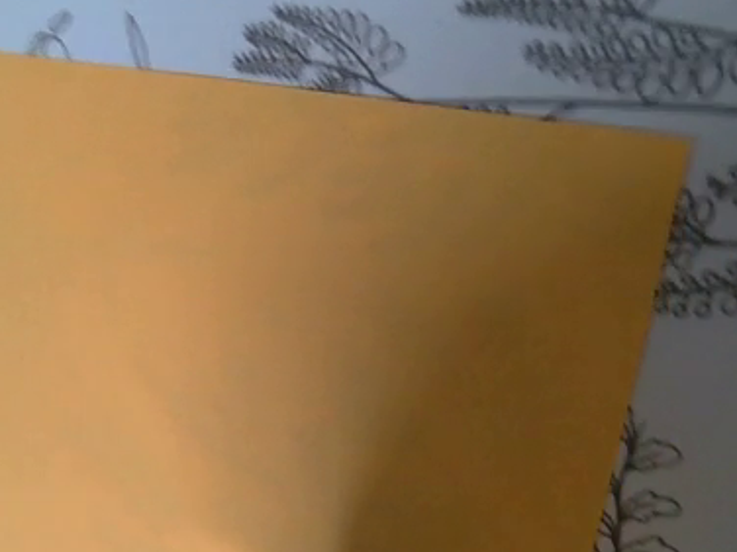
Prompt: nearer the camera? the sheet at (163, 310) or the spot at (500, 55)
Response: Should be the spot at (500, 55).

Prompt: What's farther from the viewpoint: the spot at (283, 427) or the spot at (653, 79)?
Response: The spot at (283, 427) sits farther back.

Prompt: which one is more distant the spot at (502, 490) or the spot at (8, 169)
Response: The spot at (8, 169) is further away.

